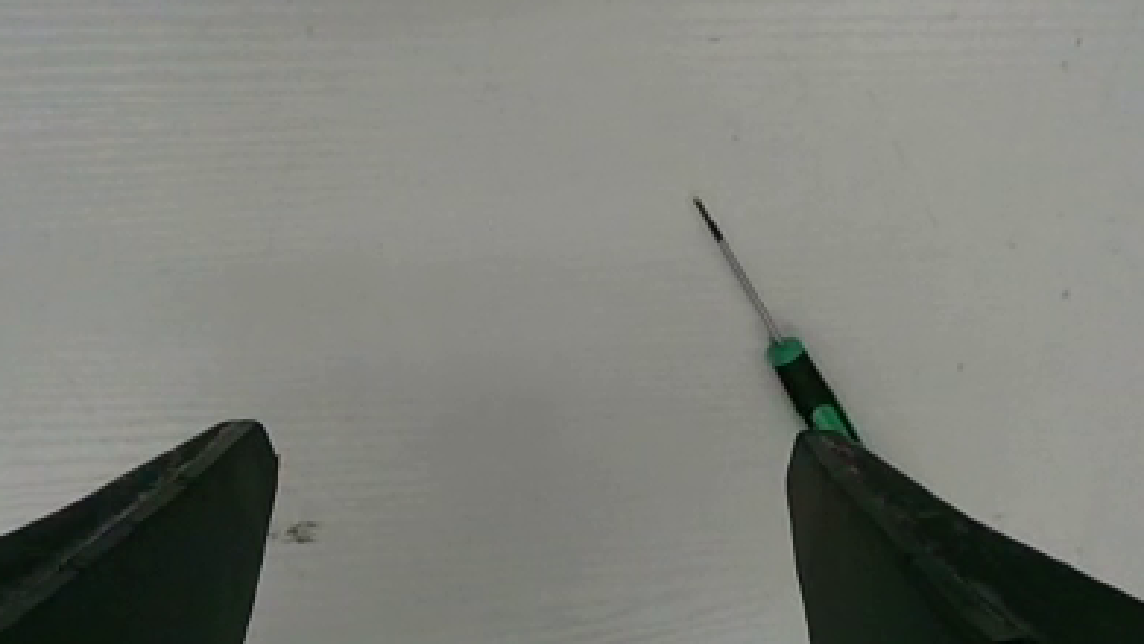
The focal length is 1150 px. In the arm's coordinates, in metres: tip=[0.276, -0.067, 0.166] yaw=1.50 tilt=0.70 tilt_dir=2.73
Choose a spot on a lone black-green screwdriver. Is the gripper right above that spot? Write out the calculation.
Lone black-green screwdriver: at (762, 308)
Spot straight below the gripper: (393, 256)
Gap right in the picture: about 0.101 m
Gap up in the picture: about -0.019 m
Picture right, in the arm's axes = (cos(yaw), sin(yaw)) = (cos(1.50), sin(1.50)) = (0.071, 0.997)
Picture up, in the arm's axes = (-sin(yaw), cos(yaw)) = (-0.997, 0.071)
Move = gap right * picture right + gap up * picture up = 0.101 * (0.071, 0.997) + (-0.019) * (-0.997, 0.071) = (0.026, 0.099) m
Goal = tip + move = (0.276, -0.067) + (0.026, 0.099) = (0.302, 0.032) m
Length of the move = sqrt(0.026^2 + 0.099^2) = 0.102 m
Lined up (within 0.02 m)? 0.102 >= 0.02, so no
